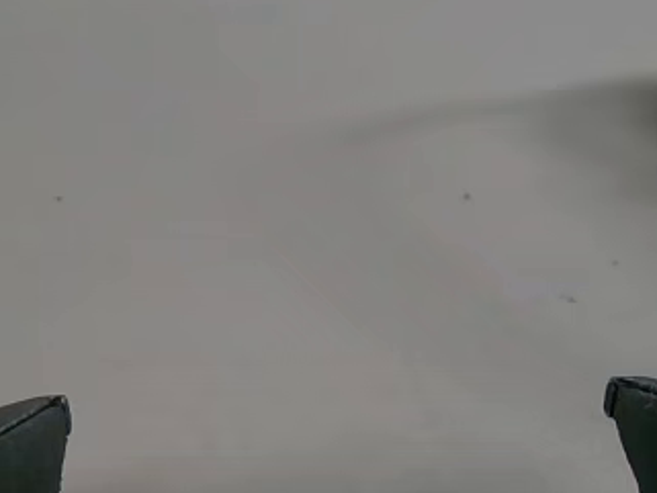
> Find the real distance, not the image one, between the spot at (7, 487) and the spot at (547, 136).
about 23.3 cm
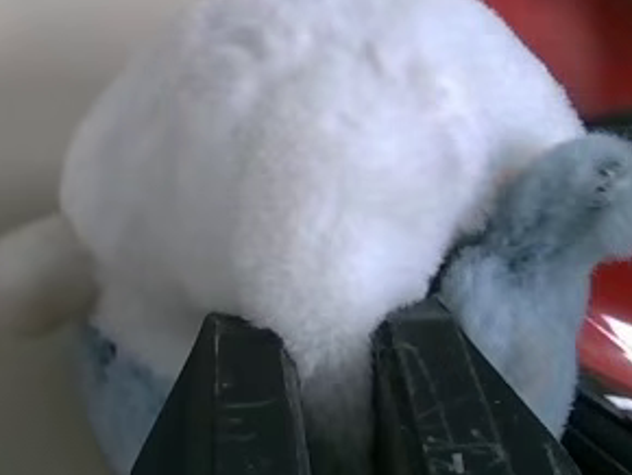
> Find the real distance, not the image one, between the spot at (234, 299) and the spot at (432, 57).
about 3.6 cm
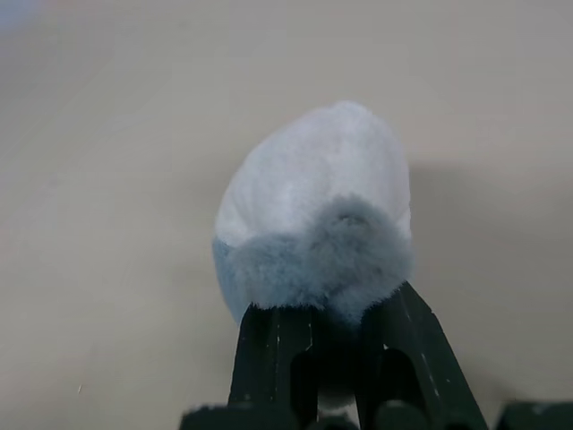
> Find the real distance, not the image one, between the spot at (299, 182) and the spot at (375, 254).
about 2.2 cm
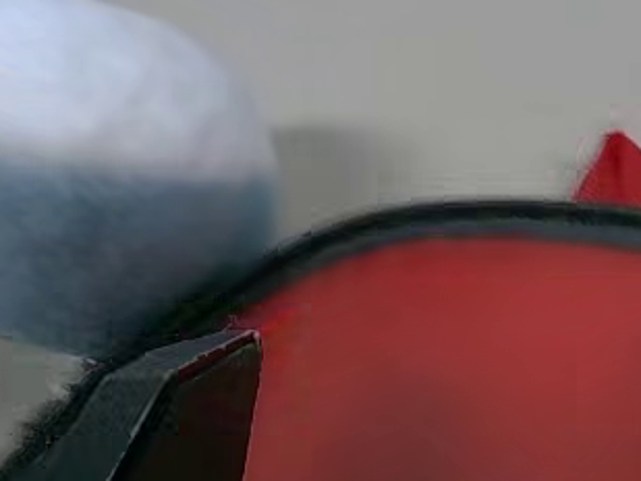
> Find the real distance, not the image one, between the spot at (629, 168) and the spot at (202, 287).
about 8.8 cm
